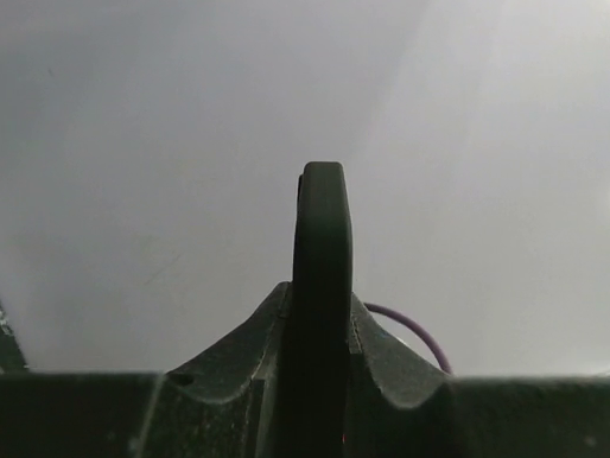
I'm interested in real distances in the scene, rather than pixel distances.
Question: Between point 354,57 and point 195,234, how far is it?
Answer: Approximately 32.7 centimetres.

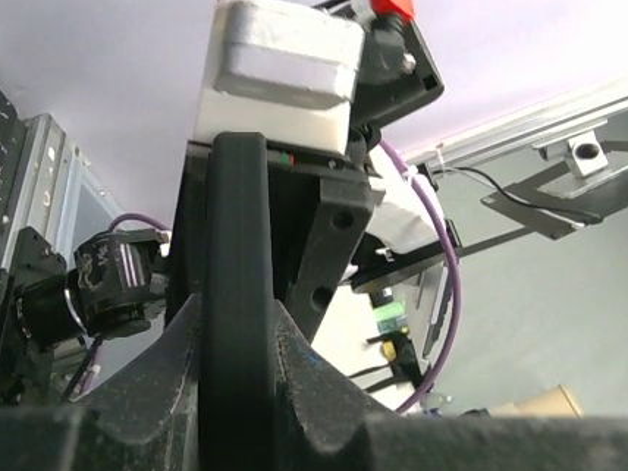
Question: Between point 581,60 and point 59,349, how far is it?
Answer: Approximately 72.7 centimetres.

